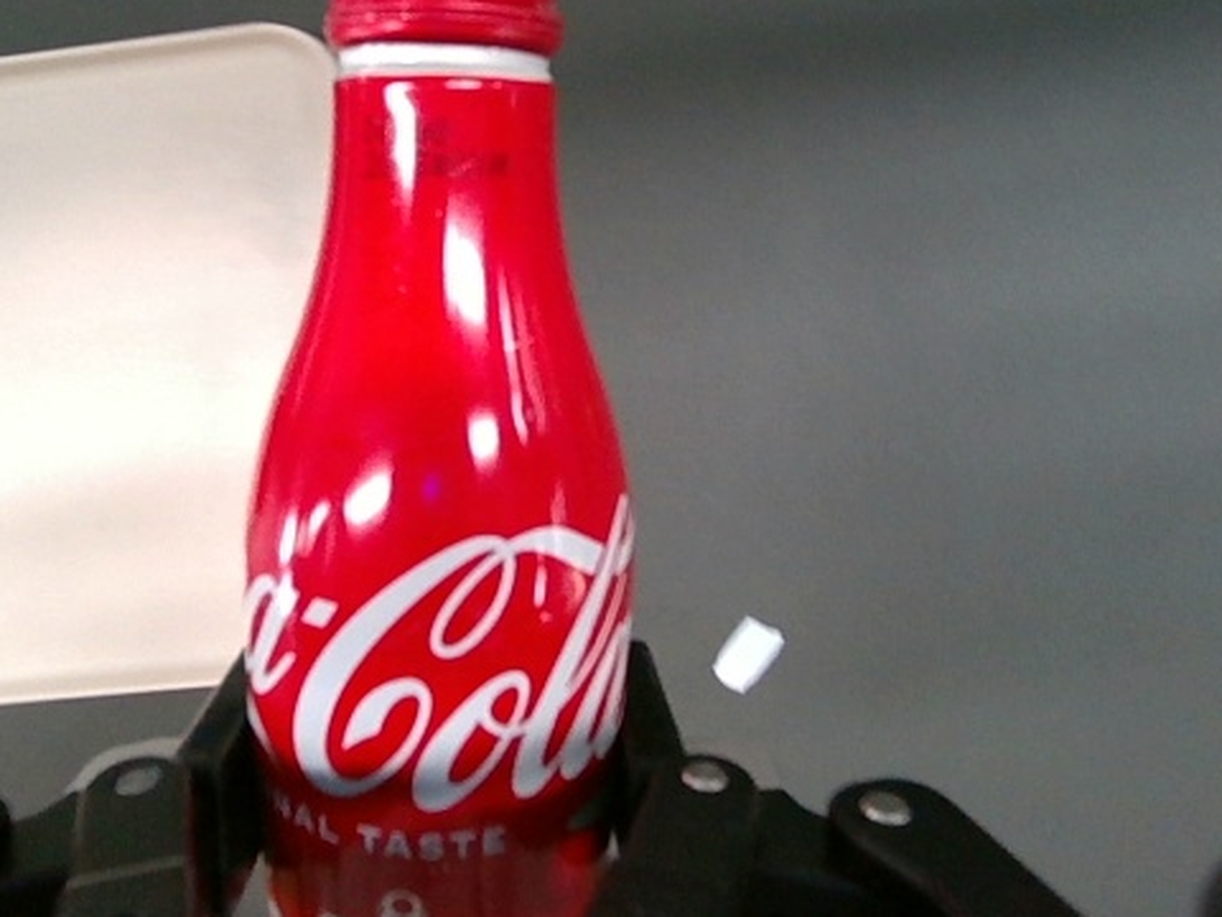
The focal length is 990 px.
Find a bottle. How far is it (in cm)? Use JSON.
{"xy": [441, 503], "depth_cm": 10.4}
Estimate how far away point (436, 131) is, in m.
0.106
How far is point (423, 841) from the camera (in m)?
0.110
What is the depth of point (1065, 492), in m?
0.401
